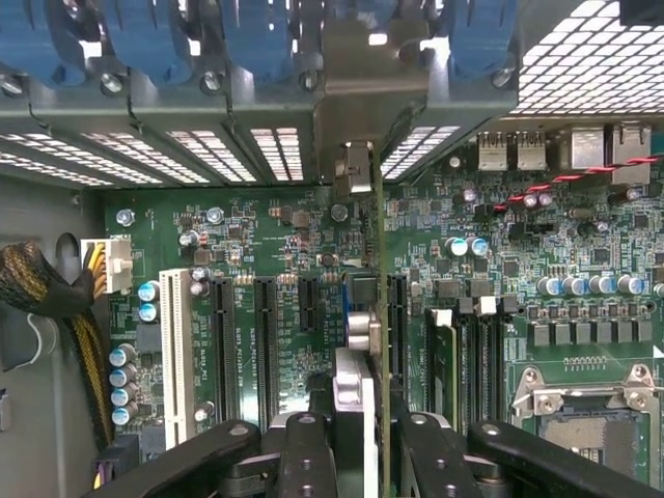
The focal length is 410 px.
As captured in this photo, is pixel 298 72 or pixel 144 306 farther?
pixel 144 306

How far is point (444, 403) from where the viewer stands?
0.185 metres

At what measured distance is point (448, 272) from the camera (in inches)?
7.81

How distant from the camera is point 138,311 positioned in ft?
0.605

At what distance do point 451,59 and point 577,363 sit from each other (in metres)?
0.180

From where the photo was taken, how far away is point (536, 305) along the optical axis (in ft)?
0.655

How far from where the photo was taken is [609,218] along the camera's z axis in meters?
0.201

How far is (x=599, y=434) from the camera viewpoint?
20.1 cm

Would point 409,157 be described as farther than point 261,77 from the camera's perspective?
Yes

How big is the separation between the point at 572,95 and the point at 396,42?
0.095 meters

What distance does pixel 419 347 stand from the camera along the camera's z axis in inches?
7.79

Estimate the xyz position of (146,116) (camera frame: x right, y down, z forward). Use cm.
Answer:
(-4.0, -3.0, 8.7)

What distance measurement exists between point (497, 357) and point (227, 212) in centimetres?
14.7

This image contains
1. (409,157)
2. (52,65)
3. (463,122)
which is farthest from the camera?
(409,157)

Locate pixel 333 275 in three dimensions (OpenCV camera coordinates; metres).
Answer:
(0.001, 0.010, 0.196)

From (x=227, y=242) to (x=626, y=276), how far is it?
19.6cm

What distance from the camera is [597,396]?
7.88 inches

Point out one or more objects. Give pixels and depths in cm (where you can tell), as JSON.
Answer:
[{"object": "gpu", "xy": [378, 312]}, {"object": "green motherboard", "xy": [270, 249], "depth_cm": 19.4}, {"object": "blue slot clips", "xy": [145, 40], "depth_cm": 7.1}]
